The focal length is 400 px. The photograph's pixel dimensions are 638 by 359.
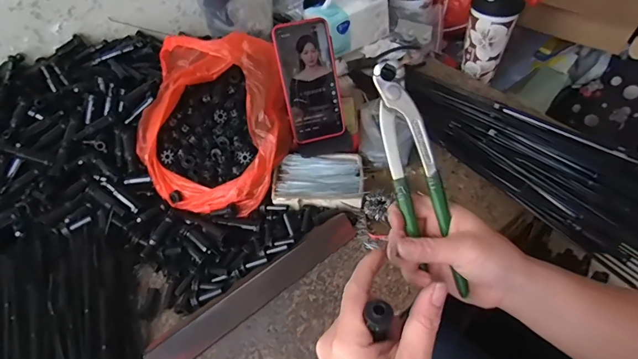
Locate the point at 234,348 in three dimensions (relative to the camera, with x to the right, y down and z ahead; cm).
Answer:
(-9.6, 19.3, 45.3)

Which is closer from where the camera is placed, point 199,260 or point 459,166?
point 199,260

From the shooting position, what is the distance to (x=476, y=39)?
74.0cm

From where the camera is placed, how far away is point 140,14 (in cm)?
72.3

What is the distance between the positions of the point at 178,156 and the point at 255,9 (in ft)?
1.053

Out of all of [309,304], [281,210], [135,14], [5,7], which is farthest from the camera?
[135,14]

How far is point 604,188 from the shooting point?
1.707ft

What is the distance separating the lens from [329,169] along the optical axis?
0.582m

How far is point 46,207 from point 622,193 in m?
0.771

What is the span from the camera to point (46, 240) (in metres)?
0.518

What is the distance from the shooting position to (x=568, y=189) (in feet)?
1.767

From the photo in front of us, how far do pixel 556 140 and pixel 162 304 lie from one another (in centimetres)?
60.1

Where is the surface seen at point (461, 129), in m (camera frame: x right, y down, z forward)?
(0.221, -0.078, 0.615)

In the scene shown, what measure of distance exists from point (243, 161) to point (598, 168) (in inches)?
18.96

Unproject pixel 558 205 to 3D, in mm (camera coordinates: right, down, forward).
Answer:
(318, 35, 525)

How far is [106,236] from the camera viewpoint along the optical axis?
20.98 inches

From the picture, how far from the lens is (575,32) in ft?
2.933

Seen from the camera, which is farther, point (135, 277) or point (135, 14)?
point (135, 14)

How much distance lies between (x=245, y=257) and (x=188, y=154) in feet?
0.576

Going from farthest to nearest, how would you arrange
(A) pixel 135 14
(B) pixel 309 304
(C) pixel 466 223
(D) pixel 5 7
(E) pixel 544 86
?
(E) pixel 544 86, (A) pixel 135 14, (D) pixel 5 7, (B) pixel 309 304, (C) pixel 466 223

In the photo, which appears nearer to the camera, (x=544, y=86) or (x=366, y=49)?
(x=366, y=49)

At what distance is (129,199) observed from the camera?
562mm

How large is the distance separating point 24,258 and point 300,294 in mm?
353
